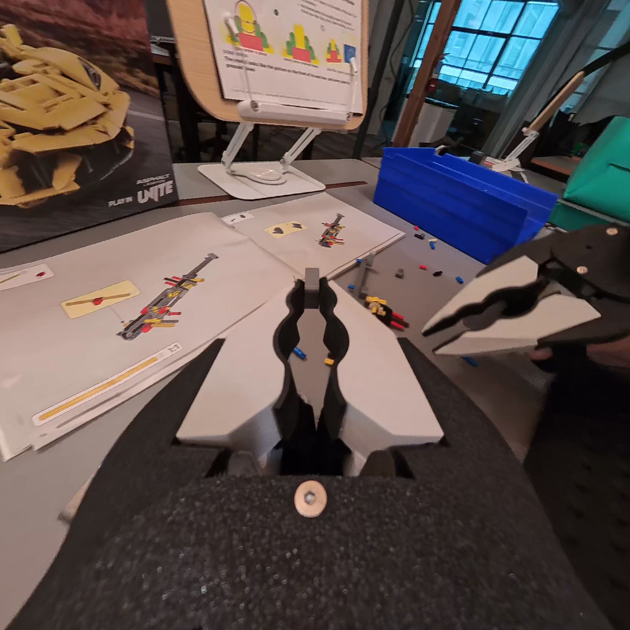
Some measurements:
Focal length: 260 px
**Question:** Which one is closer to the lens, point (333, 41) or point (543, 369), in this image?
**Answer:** Point (543, 369).

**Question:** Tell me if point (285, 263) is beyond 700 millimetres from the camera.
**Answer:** No.

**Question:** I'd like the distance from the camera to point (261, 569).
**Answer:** 41 millimetres.

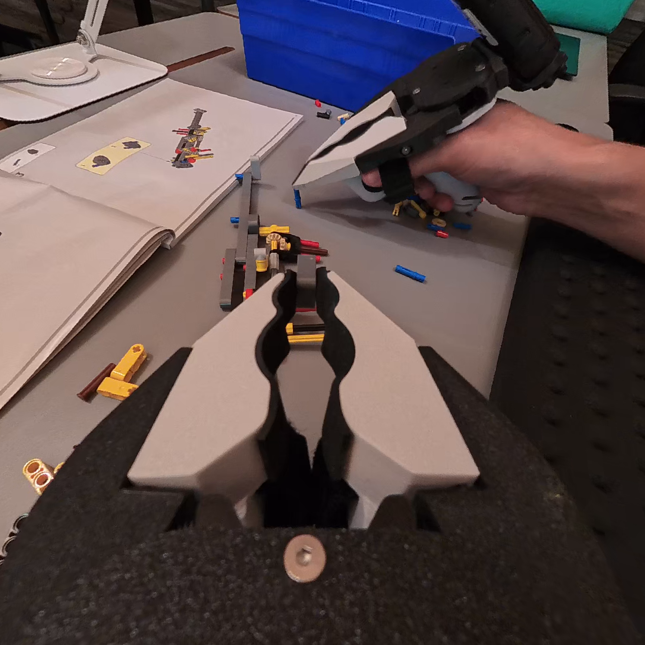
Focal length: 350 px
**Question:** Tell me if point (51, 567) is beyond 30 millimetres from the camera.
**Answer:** Yes.

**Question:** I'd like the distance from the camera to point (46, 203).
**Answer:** 255 millimetres.

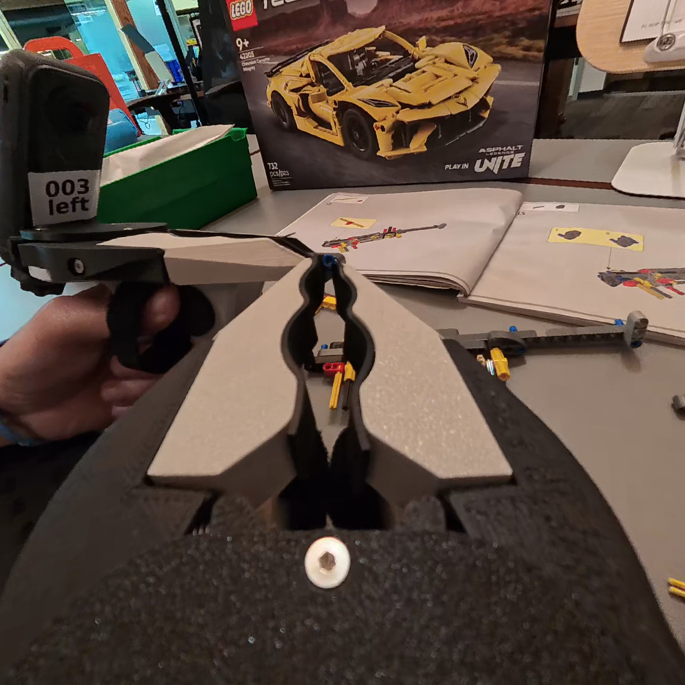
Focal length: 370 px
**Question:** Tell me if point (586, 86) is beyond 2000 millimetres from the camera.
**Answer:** Yes.

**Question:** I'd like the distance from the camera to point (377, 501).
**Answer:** 197 millimetres.

